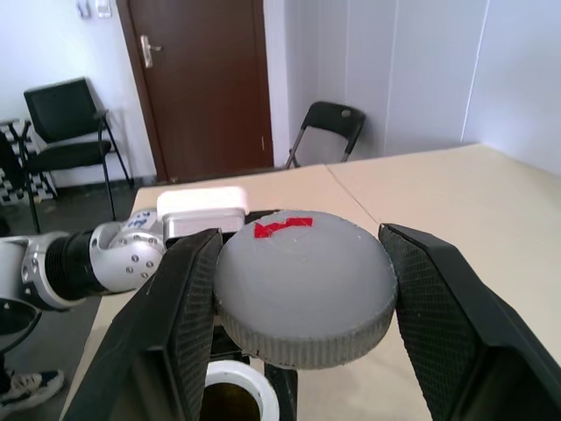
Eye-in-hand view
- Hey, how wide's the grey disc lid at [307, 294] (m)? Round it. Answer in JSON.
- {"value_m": 0.04}
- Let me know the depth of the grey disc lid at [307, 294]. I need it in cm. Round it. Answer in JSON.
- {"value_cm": 8}
